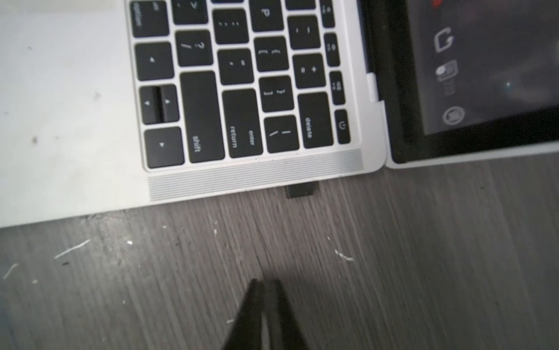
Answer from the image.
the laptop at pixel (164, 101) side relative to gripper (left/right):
Left.
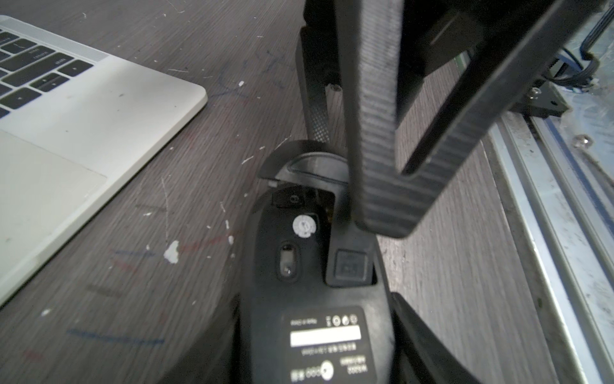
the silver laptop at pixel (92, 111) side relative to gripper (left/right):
Left.
